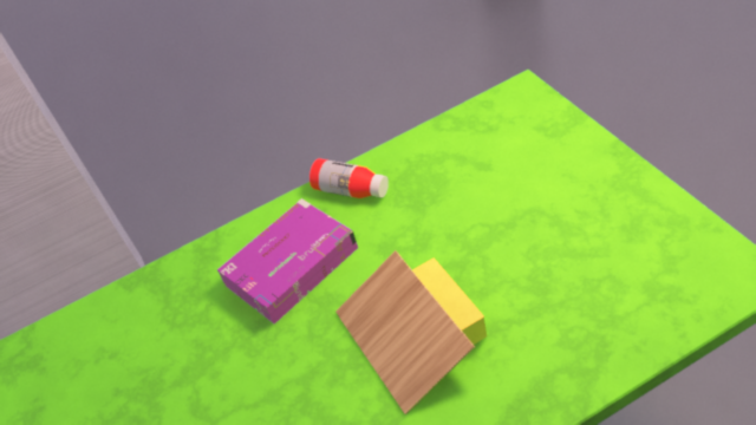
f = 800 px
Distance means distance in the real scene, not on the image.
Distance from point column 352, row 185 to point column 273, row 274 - 17 cm
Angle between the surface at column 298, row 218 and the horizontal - 0 degrees
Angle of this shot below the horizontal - 46 degrees
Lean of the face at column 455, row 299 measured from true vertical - 90 degrees
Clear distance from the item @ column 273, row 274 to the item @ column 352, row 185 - 4 cm
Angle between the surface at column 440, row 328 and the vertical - 64 degrees
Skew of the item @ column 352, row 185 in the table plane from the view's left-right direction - 24 degrees
